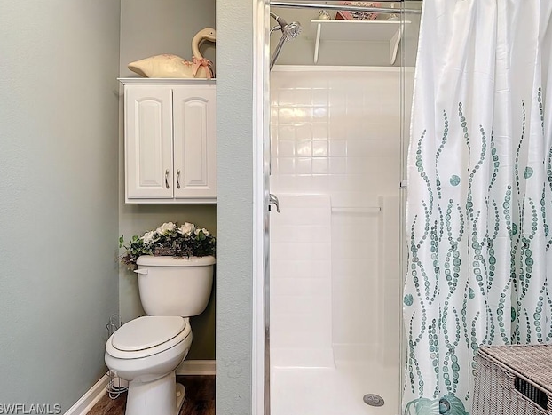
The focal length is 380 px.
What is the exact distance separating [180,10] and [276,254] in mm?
1610

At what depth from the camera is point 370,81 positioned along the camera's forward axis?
7.27 feet

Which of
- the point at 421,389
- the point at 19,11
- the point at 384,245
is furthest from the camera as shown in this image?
the point at 384,245

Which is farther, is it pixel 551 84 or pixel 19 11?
pixel 19 11

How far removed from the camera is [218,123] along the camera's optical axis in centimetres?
133

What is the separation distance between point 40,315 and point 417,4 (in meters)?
1.87

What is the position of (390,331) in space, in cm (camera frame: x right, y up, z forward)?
(64, -70, 214)

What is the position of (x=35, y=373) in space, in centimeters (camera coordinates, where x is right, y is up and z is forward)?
(-97, -67, 155)

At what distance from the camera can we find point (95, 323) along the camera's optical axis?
2.04 metres

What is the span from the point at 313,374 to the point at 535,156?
150cm

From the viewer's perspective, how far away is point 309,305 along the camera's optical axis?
7.10ft

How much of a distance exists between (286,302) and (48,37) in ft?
5.60

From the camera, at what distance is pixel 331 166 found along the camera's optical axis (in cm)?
222

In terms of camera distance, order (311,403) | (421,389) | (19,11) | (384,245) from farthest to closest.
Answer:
1. (384,245)
2. (311,403)
3. (19,11)
4. (421,389)

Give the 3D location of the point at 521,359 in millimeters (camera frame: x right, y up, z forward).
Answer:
(649, -401, 1009)

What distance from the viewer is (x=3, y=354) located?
4.53 ft

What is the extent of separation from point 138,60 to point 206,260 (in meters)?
1.28

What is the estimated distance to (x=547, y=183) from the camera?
123 cm

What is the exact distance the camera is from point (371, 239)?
2.21 m

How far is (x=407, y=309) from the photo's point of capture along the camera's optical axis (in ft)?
3.97

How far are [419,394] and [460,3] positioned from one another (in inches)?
47.9

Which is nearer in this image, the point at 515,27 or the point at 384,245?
the point at 515,27

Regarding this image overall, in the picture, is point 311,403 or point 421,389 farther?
point 311,403
